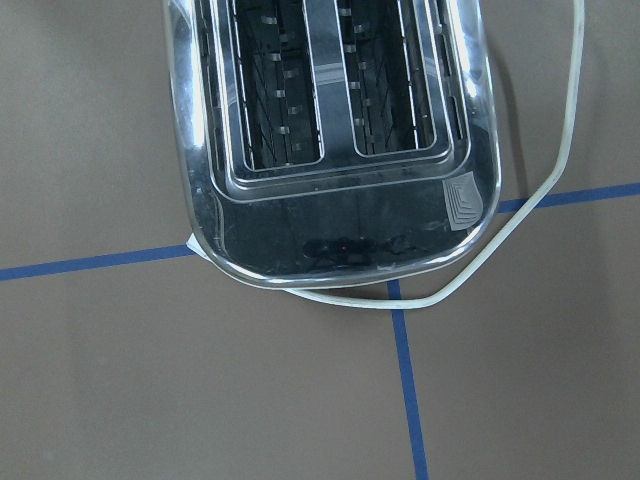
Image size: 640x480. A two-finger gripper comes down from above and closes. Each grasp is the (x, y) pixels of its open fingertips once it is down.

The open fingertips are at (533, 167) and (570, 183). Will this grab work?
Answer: Yes

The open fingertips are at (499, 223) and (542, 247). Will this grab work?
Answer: No

